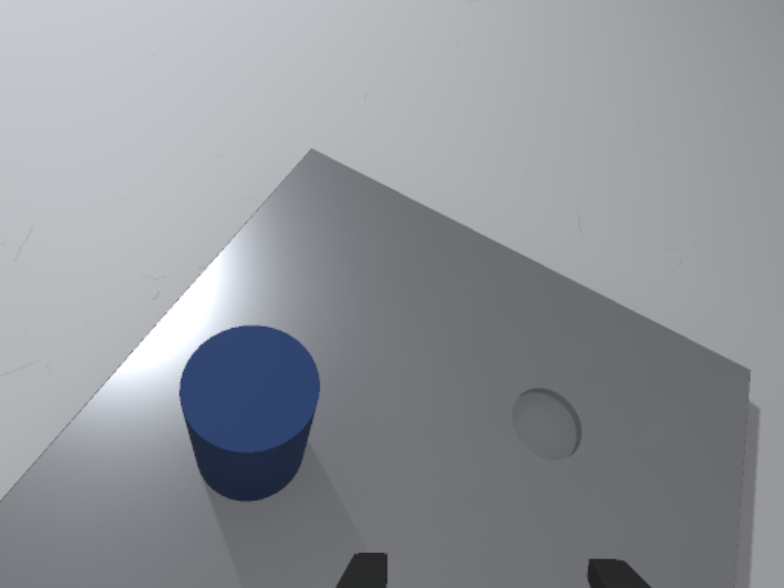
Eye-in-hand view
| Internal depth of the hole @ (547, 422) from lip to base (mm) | 4 millimeters |
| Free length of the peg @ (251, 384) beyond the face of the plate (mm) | 47 millimeters |
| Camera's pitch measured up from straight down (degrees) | 35° |
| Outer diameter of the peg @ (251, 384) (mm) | 32 millimeters |
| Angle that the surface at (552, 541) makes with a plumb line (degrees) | 90° |
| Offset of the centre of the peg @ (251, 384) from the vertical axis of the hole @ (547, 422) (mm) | 99 millimeters |
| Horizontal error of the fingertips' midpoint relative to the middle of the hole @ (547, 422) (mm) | 77 millimeters |
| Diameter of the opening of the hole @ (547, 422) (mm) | 26 millimeters |
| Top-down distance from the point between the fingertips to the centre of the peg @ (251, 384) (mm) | 59 millimeters |
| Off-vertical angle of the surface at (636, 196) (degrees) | 90° |
